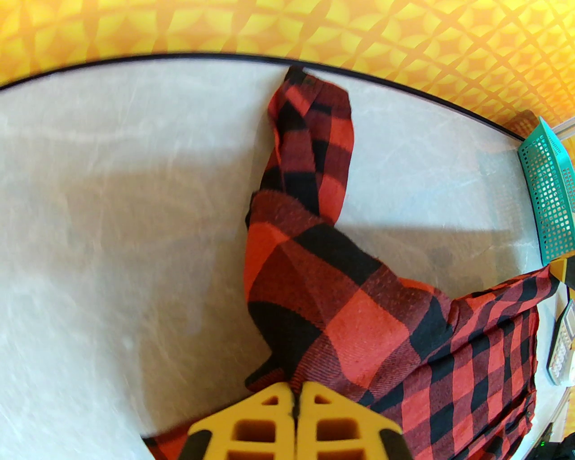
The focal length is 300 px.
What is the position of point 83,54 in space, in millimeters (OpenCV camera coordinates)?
(-212, -191, 204)

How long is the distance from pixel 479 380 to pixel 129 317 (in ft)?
1.251

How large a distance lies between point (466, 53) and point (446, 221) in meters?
0.249

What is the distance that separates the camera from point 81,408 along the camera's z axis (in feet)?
0.489

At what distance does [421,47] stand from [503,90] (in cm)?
23.2

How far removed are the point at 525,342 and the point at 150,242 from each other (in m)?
0.543

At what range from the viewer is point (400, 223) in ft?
0.969

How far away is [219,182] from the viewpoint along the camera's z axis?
0.233 metres

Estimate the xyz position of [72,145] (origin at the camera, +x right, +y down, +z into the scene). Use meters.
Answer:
(-0.178, -0.077, 0.190)

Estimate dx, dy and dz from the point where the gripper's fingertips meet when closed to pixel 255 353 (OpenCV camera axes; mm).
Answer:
(-18, 40, 119)

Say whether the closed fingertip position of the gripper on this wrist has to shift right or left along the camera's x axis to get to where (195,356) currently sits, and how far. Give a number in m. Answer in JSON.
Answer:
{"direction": "left", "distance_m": 0.060}

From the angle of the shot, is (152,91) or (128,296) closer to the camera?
(128,296)

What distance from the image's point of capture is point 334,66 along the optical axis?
0.326 m

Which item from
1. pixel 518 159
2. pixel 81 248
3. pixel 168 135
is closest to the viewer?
pixel 81 248

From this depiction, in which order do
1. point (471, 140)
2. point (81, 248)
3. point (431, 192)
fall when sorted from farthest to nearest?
point (471, 140), point (431, 192), point (81, 248)

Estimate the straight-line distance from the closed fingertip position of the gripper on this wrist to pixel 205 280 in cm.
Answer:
13.2

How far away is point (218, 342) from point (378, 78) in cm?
37.3

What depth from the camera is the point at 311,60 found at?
316 millimetres

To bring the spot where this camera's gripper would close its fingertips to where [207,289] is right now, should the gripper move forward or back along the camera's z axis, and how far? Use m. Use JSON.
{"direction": "forward", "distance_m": 0.118}

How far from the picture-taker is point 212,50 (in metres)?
0.270

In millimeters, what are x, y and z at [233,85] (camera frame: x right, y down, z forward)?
(-52, -148, 261)

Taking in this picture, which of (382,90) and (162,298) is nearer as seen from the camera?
(162,298)

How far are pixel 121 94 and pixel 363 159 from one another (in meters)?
0.247

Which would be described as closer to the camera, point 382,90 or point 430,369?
point 430,369

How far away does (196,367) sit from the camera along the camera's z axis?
0.193 m

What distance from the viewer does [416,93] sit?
15.14 inches

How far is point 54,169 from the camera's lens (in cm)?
18.0
